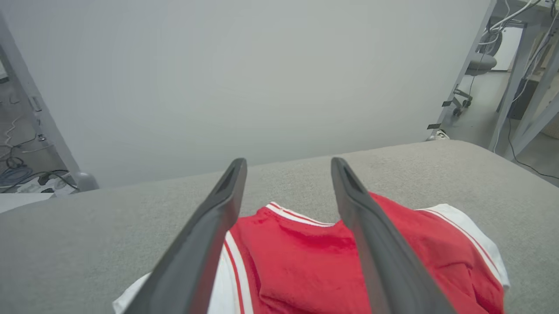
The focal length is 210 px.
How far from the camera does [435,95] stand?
0.724m

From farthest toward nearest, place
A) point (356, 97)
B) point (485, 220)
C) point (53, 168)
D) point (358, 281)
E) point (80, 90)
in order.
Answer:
point (53, 168) → point (356, 97) → point (80, 90) → point (485, 220) → point (358, 281)

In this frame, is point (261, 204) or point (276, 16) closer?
point (261, 204)

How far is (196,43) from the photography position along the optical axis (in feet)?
1.510

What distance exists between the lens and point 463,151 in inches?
19.87

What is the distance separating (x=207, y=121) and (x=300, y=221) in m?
0.395

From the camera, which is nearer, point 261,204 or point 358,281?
point 358,281

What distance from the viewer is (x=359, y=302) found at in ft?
0.583

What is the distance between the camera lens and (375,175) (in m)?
0.399

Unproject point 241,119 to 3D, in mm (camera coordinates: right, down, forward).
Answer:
(-103, -85, 587)

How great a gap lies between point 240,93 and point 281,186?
0.978ft

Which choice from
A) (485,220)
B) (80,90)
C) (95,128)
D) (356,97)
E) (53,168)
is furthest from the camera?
(53,168)

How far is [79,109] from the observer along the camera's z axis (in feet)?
1.543

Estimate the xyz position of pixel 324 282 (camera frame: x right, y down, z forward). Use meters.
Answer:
(0.041, 0.119, 0.189)

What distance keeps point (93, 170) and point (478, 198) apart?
872 mm

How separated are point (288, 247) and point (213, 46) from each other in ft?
1.456

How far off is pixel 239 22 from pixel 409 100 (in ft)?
1.943

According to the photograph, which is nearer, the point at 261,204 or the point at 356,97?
the point at 261,204

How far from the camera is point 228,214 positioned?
0.258 feet

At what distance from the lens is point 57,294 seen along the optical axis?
0.204 meters

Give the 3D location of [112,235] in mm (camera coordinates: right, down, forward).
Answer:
(-214, 110, 266)

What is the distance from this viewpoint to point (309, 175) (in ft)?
1.286

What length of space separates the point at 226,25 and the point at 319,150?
17.93 inches
